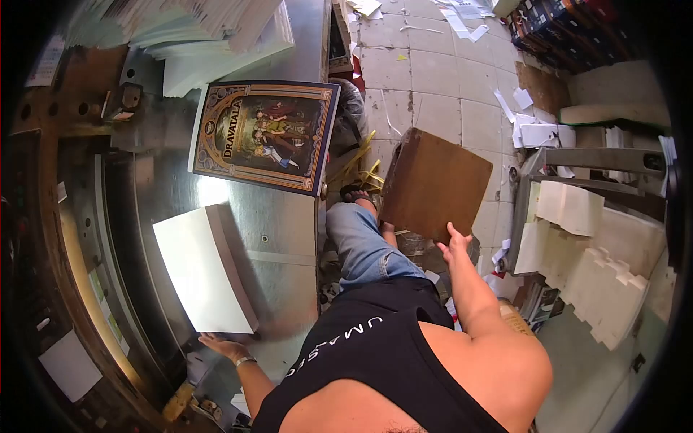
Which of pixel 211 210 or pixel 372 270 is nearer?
pixel 211 210

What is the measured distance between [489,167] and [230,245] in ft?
2.41

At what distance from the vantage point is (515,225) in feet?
3.22

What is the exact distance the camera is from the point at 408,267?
48.6cm

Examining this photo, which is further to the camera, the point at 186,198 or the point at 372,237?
the point at 372,237

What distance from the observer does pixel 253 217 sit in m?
0.44

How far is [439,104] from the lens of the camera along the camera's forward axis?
3.265ft

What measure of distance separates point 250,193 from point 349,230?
0.28 metres

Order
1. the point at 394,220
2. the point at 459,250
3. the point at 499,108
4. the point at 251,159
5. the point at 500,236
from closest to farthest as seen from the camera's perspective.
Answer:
the point at 251,159 < the point at 459,250 < the point at 394,220 < the point at 499,108 < the point at 500,236

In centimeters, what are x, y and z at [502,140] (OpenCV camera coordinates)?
(91.4, -42.9, 96.0)

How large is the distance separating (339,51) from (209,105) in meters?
0.37

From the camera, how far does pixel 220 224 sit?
1.463 ft

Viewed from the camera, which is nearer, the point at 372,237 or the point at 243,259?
the point at 243,259

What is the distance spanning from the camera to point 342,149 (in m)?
1.11

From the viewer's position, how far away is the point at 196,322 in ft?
1.50

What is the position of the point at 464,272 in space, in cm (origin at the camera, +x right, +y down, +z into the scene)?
(28.8, 12.9, 45.0)

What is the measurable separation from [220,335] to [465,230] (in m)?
0.79

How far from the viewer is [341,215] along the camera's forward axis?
0.67 m

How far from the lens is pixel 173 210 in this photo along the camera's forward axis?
0.46 m

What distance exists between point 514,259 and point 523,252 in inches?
2.94

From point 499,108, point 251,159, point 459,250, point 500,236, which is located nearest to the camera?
point 251,159

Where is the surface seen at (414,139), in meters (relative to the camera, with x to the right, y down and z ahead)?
(0.210, -0.219, 0.585)

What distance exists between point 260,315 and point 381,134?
3.236ft
